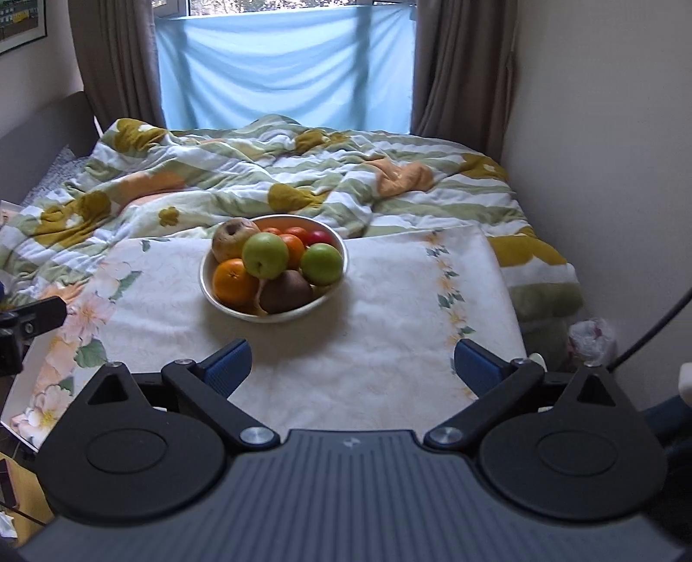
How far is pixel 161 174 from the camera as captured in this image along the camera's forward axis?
0.889 meters

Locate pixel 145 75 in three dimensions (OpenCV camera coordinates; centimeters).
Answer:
(-97.1, -91.1, 110.6)

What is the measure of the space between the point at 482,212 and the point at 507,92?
27.99 inches

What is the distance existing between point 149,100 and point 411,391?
1682mm

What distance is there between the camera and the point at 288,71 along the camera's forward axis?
1339 millimetres

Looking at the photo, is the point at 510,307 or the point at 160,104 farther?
the point at 160,104

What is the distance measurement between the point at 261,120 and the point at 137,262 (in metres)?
1.071

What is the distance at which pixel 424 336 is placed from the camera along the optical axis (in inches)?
14.50

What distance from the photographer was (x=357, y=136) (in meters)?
1.194

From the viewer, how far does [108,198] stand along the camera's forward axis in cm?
84.5

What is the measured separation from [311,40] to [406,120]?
0.633 metres

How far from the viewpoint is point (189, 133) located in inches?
49.52

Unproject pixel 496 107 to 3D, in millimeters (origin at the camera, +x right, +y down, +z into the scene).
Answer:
(647, -699, 1199)

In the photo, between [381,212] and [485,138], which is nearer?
[381,212]

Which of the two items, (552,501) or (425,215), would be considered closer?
(552,501)

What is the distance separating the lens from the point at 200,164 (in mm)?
942

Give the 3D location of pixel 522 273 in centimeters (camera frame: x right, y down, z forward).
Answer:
(35.0, 1.4, 58.8)

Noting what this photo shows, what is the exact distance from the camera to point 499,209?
87.5 cm

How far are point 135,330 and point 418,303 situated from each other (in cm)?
37.5

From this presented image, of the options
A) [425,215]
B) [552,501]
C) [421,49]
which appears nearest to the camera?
[552,501]

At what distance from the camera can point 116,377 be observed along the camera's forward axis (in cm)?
7.2

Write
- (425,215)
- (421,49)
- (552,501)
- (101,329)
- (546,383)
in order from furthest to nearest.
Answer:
(421,49)
(425,215)
(101,329)
(546,383)
(552,501)

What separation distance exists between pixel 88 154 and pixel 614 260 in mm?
2191
